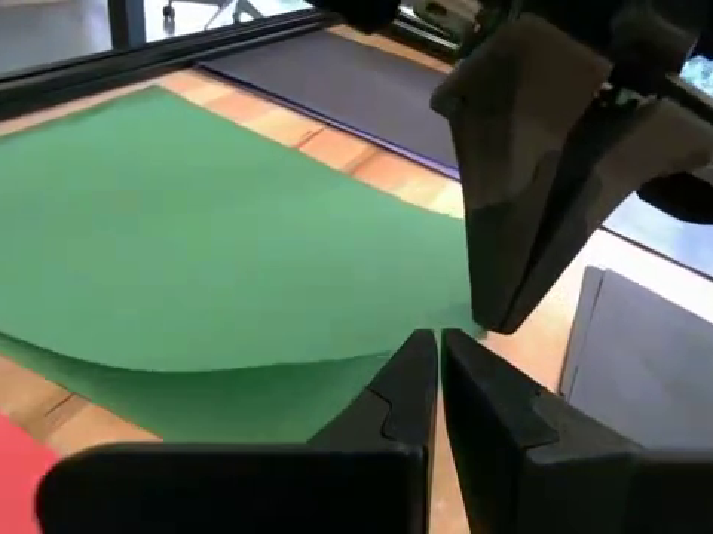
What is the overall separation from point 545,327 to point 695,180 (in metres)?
0.148

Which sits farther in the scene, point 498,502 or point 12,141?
point 12,141

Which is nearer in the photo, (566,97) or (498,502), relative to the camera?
(498,502)

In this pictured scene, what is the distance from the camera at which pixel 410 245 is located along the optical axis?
33.6 cm

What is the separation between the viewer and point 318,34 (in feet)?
1.961

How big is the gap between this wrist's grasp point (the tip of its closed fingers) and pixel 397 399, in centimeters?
4.0

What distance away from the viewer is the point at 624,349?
31.0 centimetres

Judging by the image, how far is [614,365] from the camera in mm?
297

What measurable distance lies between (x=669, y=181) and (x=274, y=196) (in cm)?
23.8

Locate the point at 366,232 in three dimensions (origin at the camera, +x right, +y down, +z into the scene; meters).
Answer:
(0.007, -0.024, 0.334)

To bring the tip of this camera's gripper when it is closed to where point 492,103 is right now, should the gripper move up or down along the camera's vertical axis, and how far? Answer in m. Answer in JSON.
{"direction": "up", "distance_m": 0.068}

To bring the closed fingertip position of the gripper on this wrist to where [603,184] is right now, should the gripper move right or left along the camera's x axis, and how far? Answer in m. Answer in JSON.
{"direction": "right", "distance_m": 0.057}

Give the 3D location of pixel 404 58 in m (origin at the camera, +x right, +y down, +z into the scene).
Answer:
(0.063, -0.268, 0.616)

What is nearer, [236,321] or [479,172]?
[479,172]

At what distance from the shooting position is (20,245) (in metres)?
0.255

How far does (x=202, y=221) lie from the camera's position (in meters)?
0.301

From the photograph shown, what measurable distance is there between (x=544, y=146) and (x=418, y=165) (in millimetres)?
295

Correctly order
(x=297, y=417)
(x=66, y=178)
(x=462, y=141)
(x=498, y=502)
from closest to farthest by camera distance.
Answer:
1. (x=498, y=502)
2. (x=462, y=141)
3. (x=297, y=417)
4. (x=66, y=178)

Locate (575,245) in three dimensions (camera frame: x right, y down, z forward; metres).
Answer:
(0.066, -0.006, 0.141)

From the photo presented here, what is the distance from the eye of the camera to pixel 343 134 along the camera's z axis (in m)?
0.432

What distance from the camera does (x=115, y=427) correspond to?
0.653 ft

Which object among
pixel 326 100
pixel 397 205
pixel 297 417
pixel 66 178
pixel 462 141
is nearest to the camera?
pixel 462 141

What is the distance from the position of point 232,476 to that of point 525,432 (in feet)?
0.133

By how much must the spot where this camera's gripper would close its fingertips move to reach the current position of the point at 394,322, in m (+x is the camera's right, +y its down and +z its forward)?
(0.006, 0.012, 0.169)

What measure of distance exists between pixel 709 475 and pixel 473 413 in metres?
0.036

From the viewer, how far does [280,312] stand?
26.3 centimetres

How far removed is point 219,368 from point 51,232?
12.6cm
